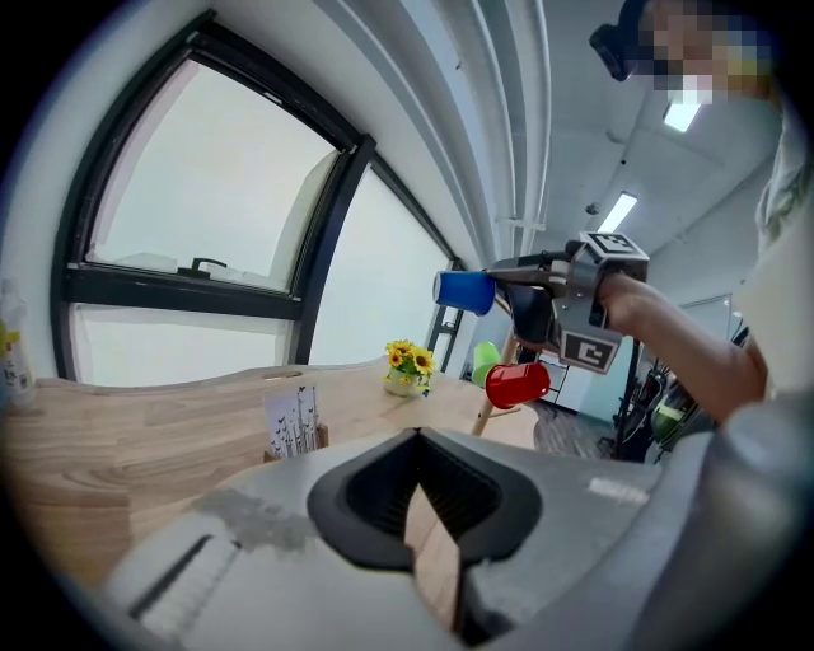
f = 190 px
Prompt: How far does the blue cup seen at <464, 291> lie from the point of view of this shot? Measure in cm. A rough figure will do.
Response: 26

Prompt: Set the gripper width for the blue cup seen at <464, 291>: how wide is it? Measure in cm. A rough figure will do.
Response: 5

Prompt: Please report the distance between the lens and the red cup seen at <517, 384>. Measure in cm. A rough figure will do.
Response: 24

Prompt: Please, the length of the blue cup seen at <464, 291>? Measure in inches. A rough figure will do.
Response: 4

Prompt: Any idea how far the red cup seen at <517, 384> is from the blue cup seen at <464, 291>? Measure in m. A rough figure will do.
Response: 0.15

